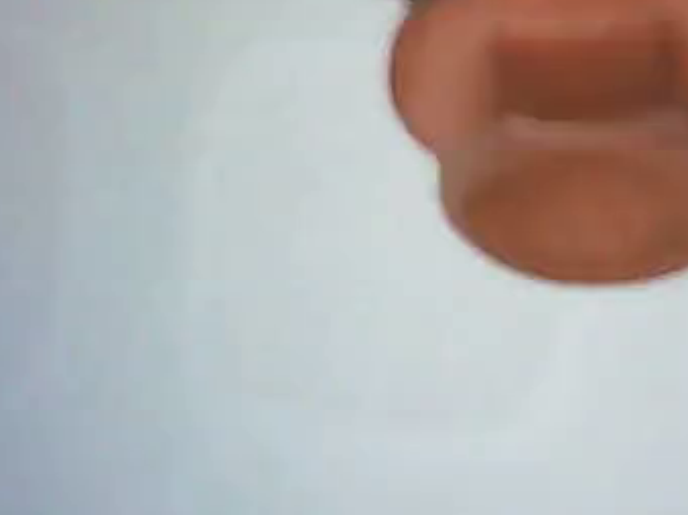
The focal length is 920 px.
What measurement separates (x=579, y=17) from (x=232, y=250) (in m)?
0.20

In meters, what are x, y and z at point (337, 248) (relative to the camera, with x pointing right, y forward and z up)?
(-0.002, 0.266, 0.003)

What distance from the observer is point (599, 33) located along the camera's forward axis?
67 mm

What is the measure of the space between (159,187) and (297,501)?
0.335 ft

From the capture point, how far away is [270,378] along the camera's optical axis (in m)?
0.27

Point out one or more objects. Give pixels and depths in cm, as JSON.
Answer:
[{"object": "copper bolt", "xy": [597, 114], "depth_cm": 6.5}]

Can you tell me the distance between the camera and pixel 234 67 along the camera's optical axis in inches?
10.06

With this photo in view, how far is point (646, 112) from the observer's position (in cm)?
6.5

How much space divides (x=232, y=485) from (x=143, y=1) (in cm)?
14.3

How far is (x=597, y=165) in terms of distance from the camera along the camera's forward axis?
0.07 meters

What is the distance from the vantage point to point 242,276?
26.7 cm

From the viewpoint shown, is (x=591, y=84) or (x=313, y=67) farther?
(x=313, y=67)

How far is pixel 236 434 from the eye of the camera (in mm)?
276

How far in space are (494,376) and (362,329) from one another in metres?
0.04

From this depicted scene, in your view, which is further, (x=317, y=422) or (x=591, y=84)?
(x=317, y=422)

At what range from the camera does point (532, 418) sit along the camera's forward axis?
0.28m

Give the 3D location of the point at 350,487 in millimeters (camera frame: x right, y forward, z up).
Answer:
(2, 280, -68)
